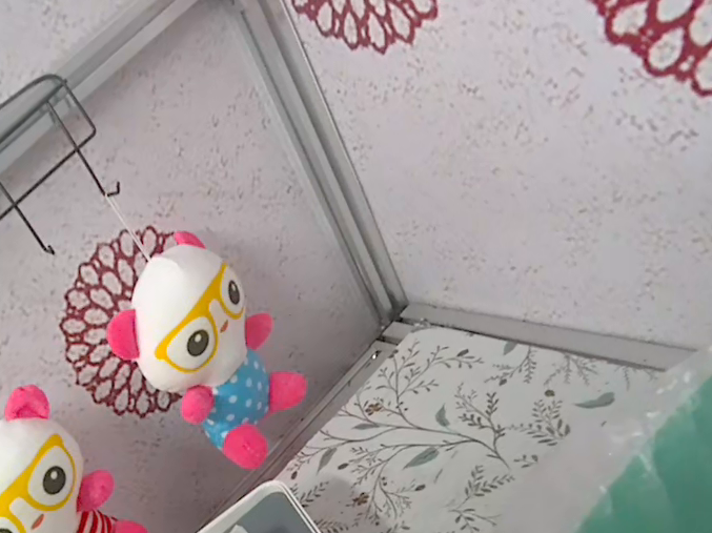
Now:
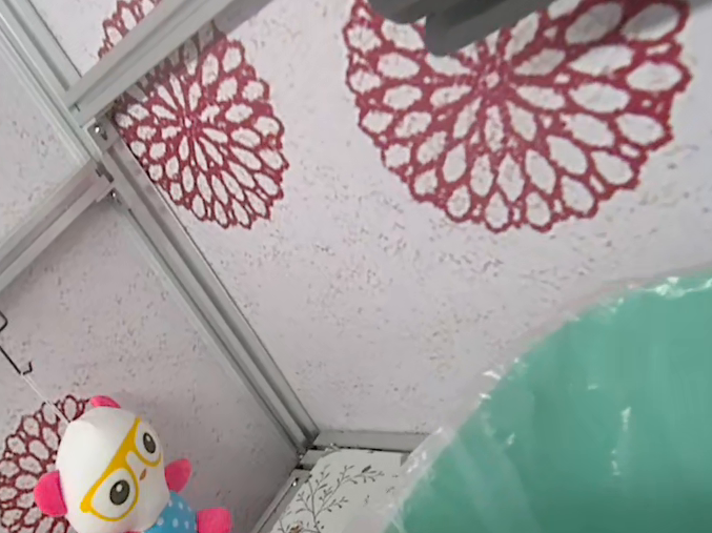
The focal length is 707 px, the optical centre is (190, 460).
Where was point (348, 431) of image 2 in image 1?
[442, 307]
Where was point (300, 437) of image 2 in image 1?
[386, 306]
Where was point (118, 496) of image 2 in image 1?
[195, 347]
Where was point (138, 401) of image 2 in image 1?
[222, 242]
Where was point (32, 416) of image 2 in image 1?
[108, 245]
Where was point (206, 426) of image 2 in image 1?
[289, 280]
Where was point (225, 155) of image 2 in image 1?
out of view
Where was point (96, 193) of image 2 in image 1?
out of view
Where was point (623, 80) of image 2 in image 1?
out of view
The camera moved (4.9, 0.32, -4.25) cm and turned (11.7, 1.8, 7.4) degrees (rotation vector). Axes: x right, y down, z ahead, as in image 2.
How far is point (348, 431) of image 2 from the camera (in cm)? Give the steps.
In image 1: (442, 307)
Lens distortion: small, but non-square pixels can throw off triangulation
Estimated depth ≈ 80.6 cm
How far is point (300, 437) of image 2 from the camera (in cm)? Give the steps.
In image 1: (386, 306)
Lens distortion: small, but non-square pixels can throw off triangulation
Estimated depth ≈ 86.1 cm
